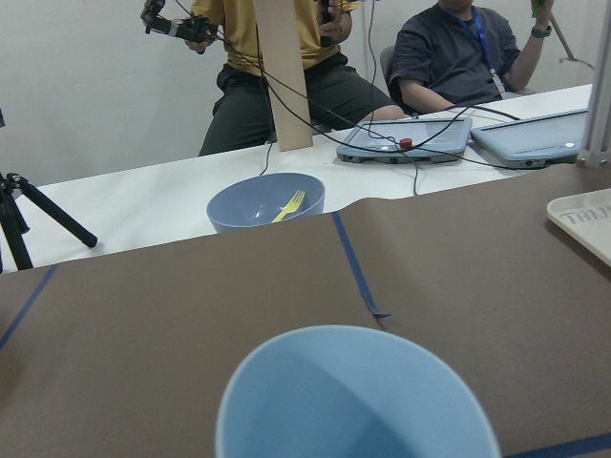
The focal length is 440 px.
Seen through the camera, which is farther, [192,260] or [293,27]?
[293,27]

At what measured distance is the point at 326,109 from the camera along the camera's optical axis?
4.552ft

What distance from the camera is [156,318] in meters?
0.484

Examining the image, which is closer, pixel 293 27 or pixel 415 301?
pixel 415 301

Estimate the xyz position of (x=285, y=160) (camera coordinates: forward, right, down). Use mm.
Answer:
(1120, -50, -179)

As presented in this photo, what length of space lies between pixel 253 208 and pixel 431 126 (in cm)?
54.8

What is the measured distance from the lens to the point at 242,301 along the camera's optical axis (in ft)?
1.602

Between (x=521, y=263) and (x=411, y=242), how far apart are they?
0.122m

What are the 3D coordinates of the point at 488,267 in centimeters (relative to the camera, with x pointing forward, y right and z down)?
(47.6, 19.5, 3.9)

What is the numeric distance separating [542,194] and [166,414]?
523 mm

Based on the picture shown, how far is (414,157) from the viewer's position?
0.971m

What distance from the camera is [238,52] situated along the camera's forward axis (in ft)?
4.804

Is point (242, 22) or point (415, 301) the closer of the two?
point (415, 301)

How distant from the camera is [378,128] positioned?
1.135 m

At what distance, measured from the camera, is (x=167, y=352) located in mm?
435

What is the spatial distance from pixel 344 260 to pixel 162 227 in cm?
50.2

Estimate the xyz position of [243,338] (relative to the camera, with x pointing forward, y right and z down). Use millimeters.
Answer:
(437, -61, 105)

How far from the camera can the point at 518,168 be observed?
88.4 cm

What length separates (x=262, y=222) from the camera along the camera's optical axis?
0.777 meters

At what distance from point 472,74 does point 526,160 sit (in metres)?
0.944

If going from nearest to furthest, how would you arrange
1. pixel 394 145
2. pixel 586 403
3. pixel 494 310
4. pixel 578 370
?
pixel 586 403 → pixel 578 370 → pixel 494 310 → pixel 394 145

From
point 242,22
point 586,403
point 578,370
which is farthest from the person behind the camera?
point 242,22

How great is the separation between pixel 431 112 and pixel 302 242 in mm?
1221
